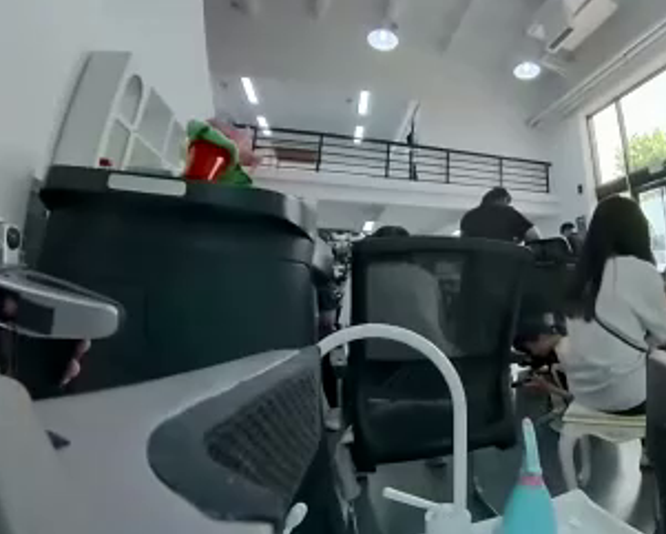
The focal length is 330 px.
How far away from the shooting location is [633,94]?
360.2cm

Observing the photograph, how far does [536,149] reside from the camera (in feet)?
19.87

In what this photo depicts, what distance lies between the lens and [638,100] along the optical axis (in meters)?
3.52

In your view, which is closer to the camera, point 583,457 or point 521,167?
point 583,457

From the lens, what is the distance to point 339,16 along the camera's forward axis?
5.75 meters

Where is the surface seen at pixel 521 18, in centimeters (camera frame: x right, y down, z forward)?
(303.2, -448.7, 427.8)

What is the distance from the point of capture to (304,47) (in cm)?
601.0

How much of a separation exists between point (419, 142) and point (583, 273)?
6.16 meters

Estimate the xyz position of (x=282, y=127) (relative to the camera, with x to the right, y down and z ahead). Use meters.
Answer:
(-1.175, -2.782, 6.864)

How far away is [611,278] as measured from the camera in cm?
80.0

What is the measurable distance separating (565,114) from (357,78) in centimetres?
447.3

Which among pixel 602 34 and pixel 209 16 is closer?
pixel 602 34

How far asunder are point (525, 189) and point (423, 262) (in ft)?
22.39

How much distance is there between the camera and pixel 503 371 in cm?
90.5

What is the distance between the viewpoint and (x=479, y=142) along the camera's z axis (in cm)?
625.7

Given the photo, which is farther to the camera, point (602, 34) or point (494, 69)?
point (494, 69)

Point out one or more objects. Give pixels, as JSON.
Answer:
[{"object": "bottle", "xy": [527, 519]}]

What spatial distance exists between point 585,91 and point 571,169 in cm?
164.7
